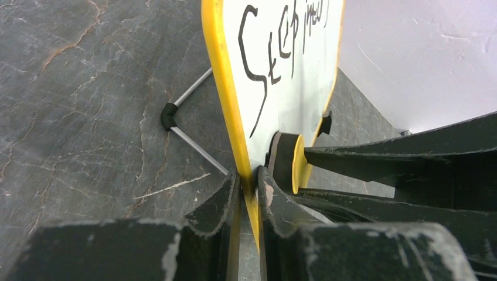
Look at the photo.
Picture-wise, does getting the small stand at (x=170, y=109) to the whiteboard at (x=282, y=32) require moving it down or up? up
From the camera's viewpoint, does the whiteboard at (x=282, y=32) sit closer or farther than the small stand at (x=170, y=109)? closer
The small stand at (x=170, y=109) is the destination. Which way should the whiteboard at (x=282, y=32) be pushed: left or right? left
